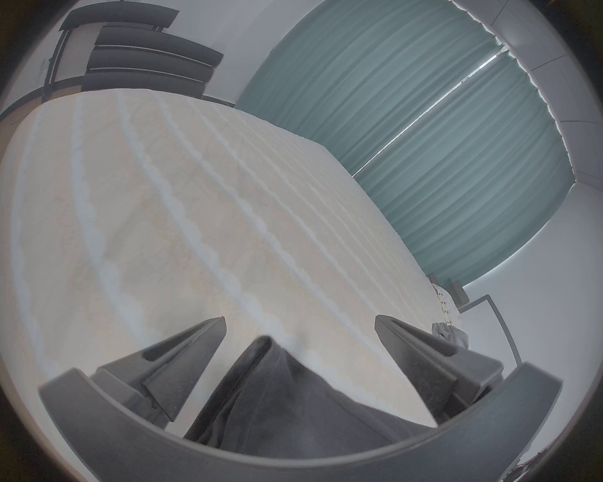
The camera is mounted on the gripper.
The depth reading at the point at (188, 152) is 7.3 in.
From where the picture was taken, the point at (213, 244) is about 5.8 in away.
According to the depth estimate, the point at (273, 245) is 7.9 in from the camera.
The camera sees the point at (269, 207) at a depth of 9.4 in.
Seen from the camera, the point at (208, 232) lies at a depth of 5.9 in.
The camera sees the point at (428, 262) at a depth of 56.1 in.
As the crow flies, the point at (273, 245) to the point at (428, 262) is 72.7 in.
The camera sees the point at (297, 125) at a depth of 57.9 in.
